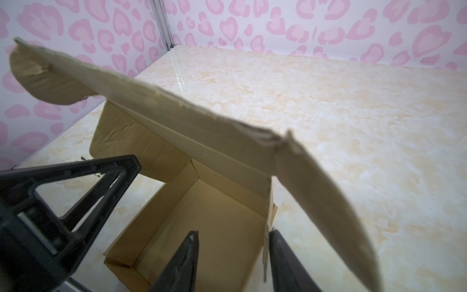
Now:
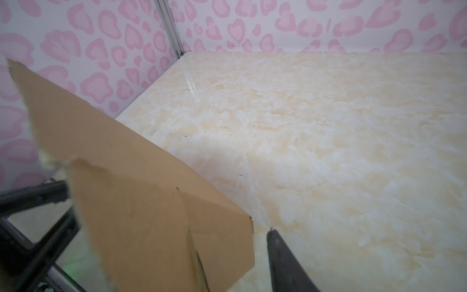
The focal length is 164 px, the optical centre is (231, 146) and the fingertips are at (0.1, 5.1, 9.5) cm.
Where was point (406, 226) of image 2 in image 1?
[376, 207]
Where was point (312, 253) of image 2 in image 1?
[299, 231]
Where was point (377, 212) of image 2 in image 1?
[354, 196]
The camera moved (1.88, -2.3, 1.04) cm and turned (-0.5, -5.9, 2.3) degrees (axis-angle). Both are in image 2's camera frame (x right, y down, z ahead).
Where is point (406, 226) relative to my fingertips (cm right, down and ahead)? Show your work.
In image 1: (376, 207)
Lens distortion: small
With the camera's turn undone = (376, 207) rotated by (0.5, 5.9, -2.3) degrees = (411, 205)
Disparity in y = 205 - 226 = -21 px
Pixels from centre = 205 - 146 = 59 px
Depth = (focal length * move down - pixels from centre * move ahead) / disparity = (164 * (-2.3) - 59 * 1.04) / (-21) = (-377.2 - 61.36) / (-21) = -438.56 / (-21) = 20.9 cm
Right of the camera ≈ 22.4 cm
Down from the camera ≈ 9.5 cm
From the fingertips = (right, down, depth) - fingertips = (22.4, 9.5, 20.9) - (0.1, 5.1, 9.5) = (22.3, 4.4, 11.4) cm
Would closing now pinch that exact spot? no
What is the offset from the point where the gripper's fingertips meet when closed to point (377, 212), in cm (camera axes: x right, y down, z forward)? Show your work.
In image 1: (354, 196)
Lens distortion: small
With the camera's turn undone = (354, 196) rotated by (0.5, 5.9, -2.3) degrees = (384, 193)
Disparity in y = 193 - 212 = -19 px
Pixels from centre = 193 - 146 = 47 px
Depth = (focal length * move down - pixels from centre * move ahead) / disparity = (164 * (-2.3) - 47 * 1.04) / (-19) = (-377.2 - 48.88) / (-19) = -426.08 / (-19) = 22.4 cm
Right of the camera ≈ 20.1 cm
Down from the camera ≈ 8.5 cm
From the fingertips = (right, down, depth) - fingertips = (20.1, 8.5, 22.4) - (0.1, 5.1, 9.5) = (20.0, 3.4, 12.9) cm
Would closing now pinch that exact spot? no
